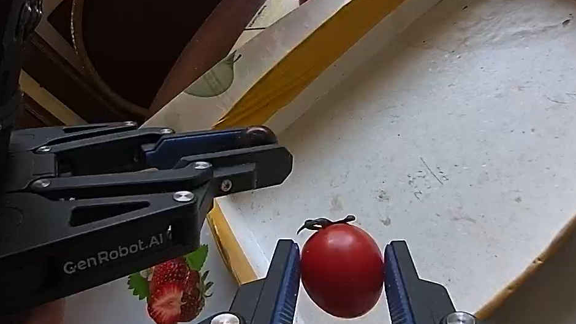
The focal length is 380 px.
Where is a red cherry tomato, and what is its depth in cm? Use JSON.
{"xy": [341, 264], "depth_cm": 11.7}
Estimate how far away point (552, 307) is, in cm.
15.1
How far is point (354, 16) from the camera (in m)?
0.25
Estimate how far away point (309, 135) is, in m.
0.26
